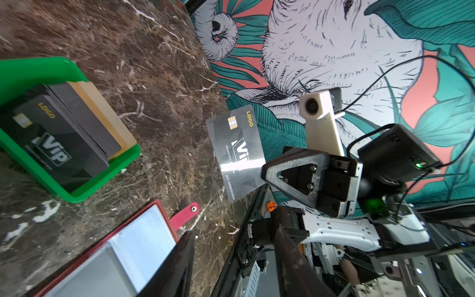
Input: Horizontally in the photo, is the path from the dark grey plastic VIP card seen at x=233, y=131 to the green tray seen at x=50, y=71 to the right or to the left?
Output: left
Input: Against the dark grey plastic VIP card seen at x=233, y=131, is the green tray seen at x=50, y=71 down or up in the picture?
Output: up
